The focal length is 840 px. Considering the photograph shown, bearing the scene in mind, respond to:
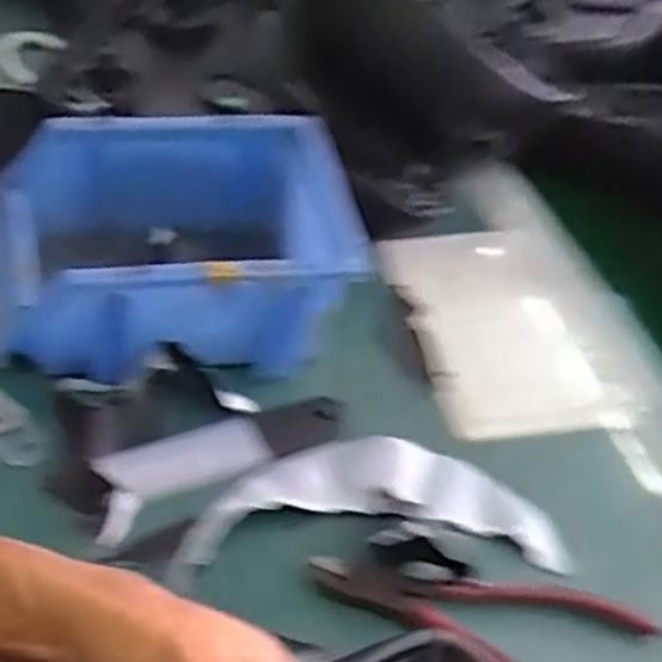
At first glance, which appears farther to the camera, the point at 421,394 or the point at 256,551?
the point at 421,394

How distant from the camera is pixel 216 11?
593mm

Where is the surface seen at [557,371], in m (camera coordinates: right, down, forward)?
(0.122, 0.027, 0.511)

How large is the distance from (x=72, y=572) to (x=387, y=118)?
350 millimetres

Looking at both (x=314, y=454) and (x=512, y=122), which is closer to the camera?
(x=314, y=454)

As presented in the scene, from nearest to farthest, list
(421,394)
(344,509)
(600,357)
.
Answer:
(344,509)
(421,394)
(600,357)

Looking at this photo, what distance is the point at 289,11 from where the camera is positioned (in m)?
0.574

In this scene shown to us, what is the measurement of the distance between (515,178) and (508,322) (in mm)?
112

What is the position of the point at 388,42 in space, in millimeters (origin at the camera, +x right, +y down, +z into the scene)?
(27, -158, 527)

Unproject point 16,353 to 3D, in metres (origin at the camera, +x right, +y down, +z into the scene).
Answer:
(-0.153, 0.010, 0.393)

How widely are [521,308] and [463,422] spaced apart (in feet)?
0.332

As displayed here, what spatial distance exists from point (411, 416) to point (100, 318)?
173mm

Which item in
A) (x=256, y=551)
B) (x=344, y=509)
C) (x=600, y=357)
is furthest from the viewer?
(x=600, y=357)

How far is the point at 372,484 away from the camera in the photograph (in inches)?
16.43

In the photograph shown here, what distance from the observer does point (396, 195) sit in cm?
53.1

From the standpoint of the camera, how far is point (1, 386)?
397 mm

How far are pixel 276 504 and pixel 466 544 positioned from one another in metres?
0.089

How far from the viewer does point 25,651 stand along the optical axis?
26.1 cm

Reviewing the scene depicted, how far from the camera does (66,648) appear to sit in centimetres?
26.0

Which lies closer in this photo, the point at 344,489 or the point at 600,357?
the point at 344,489

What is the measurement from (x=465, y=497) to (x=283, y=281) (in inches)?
5.46

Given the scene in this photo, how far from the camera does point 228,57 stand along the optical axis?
22.46 inches

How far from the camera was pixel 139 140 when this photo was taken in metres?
0.461
